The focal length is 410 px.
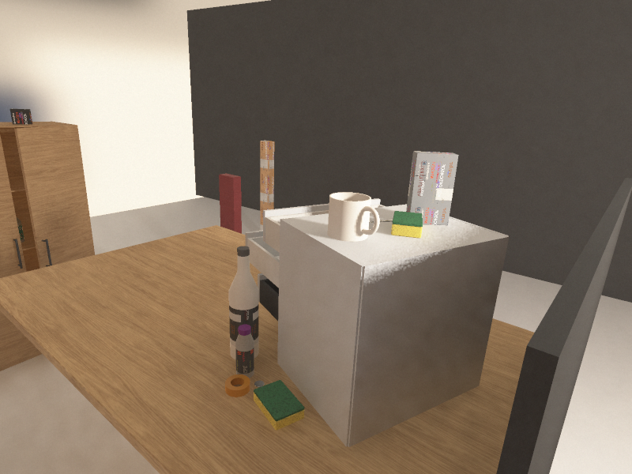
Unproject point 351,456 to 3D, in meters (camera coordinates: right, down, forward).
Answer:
(0.069, 0.428, 0.804)

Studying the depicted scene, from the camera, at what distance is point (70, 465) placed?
1.672 meters

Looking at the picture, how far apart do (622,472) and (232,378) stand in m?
1.825

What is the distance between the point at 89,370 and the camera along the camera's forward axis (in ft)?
3.331

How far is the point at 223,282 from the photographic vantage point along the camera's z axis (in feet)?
5.005

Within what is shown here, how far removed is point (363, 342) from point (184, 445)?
0.411 m

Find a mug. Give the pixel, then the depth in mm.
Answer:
[351,216], 806 mm

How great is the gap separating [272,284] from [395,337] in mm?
460

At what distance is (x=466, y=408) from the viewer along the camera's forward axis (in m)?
0.947

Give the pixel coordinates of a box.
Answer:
(432,186)

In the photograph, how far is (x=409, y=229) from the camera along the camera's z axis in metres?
0.858

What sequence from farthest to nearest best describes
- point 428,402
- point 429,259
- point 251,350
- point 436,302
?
point 251,350, point 428,402, point 436,302, point 429,259

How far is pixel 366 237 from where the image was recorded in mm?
841

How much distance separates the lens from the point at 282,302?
3.280 ft

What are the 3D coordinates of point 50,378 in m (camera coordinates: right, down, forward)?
(-1.401, 0.743, 2.171)

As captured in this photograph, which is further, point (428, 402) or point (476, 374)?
point (476, 374)

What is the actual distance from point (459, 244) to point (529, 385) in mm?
568

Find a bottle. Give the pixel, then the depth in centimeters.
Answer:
[243,302], 102.3 centimeters

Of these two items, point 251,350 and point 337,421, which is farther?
point 251,350

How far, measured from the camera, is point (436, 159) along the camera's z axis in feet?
2.996

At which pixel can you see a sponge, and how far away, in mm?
(407, 224), 857 mm
